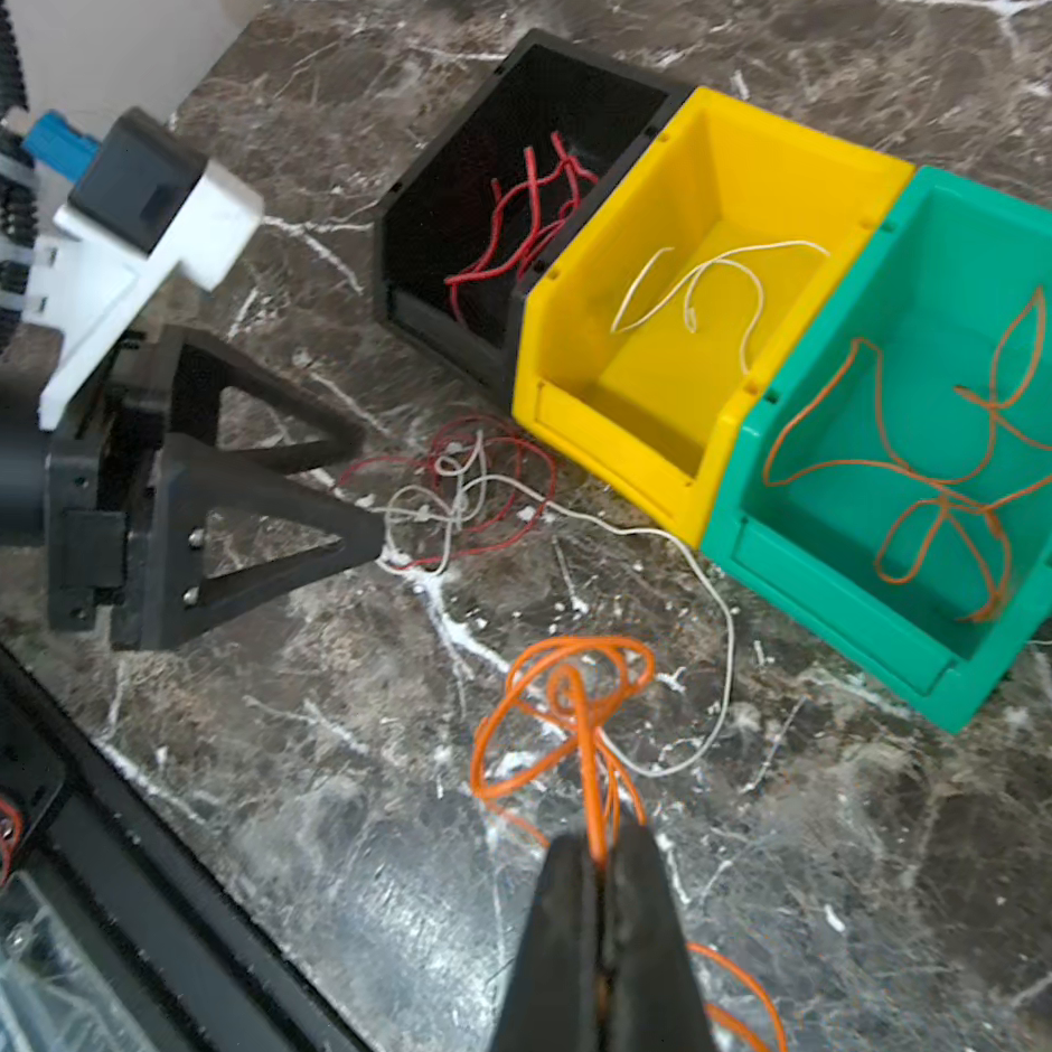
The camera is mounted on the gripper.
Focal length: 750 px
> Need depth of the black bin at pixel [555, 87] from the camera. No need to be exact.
Approx. 45 centimeters.
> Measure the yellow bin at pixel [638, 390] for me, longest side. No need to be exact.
Approx. 18 centimeters.
